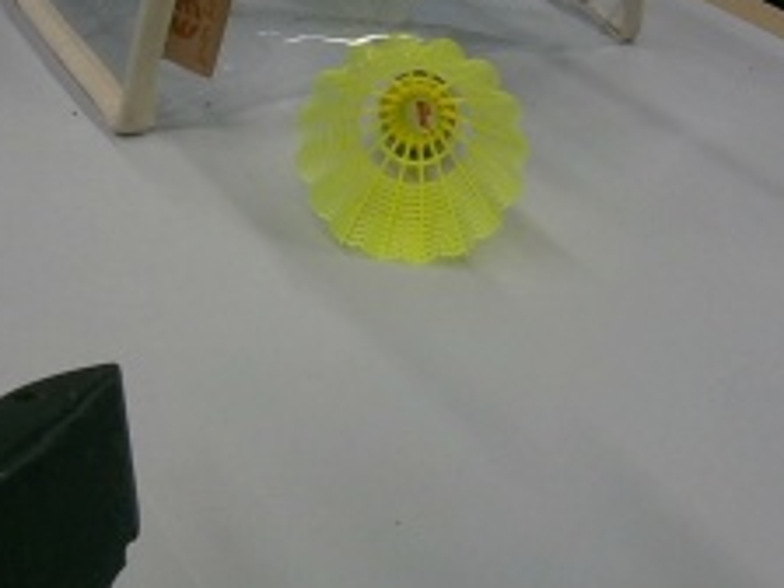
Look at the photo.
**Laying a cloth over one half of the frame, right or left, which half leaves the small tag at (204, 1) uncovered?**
Right.

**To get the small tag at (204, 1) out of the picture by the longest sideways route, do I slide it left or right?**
Right.

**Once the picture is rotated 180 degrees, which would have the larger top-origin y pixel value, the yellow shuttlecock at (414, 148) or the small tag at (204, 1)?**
The small tag.

